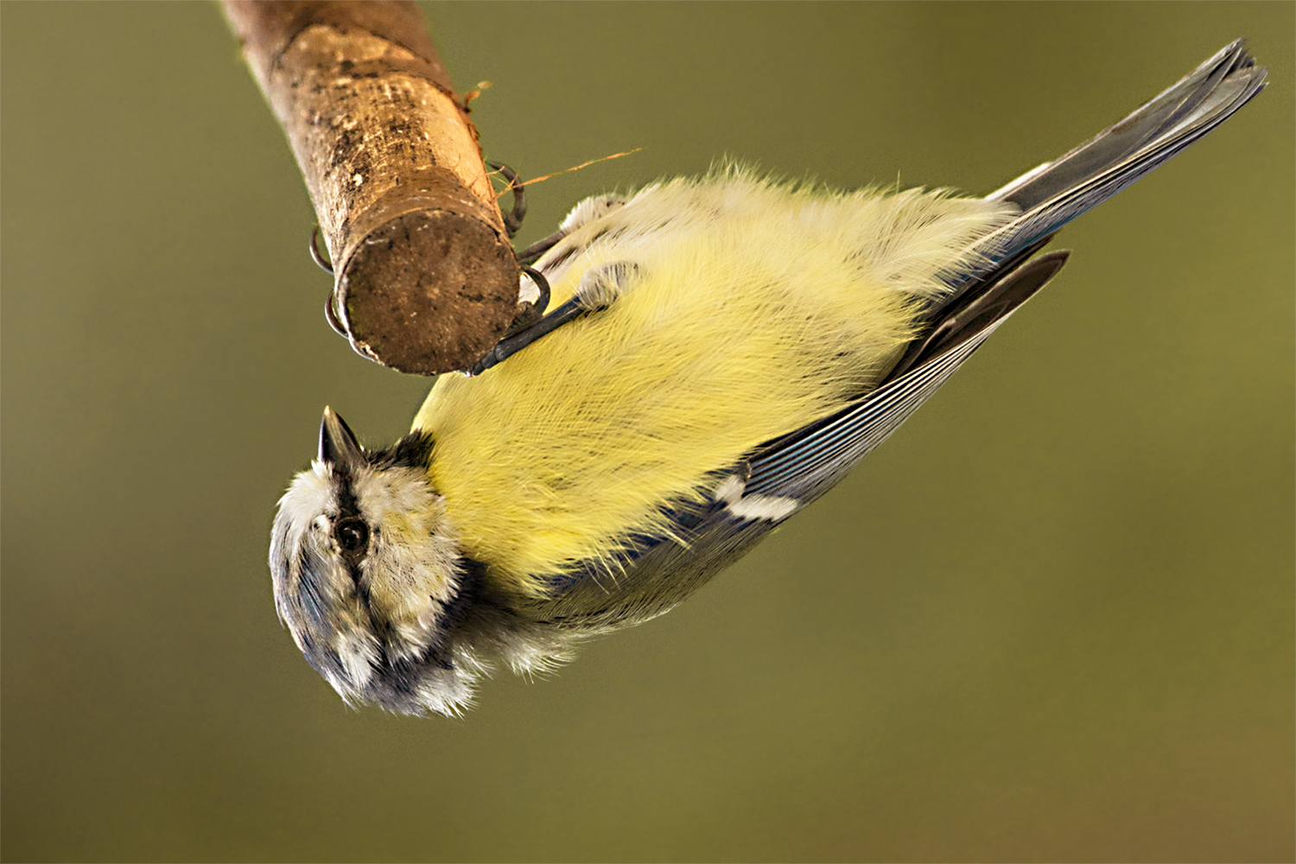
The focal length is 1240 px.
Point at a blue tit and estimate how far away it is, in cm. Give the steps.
Pixel: (674, 407)
Edges: (293, 632), (1249, 57)
Size in pixels = sqrt((1249 - 293)^2 + (632 - 57)^2) = 1116 px
Physical size ≈ 11.3 cm
Depth = focal length * physical size / size in pixels = 1240 * 11.3 / 1116 = 12.6 cm
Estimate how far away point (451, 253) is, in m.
0.095
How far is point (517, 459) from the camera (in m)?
0.120
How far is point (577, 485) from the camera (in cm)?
12.1
